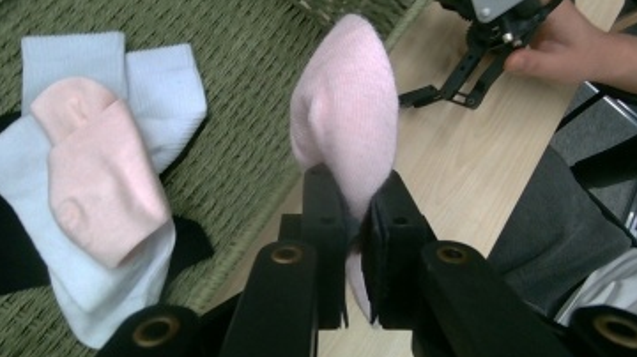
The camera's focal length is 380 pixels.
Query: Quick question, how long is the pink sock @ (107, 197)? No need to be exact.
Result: around 0.12 m
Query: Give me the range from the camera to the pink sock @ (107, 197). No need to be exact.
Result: About 0.23 m from the camera.
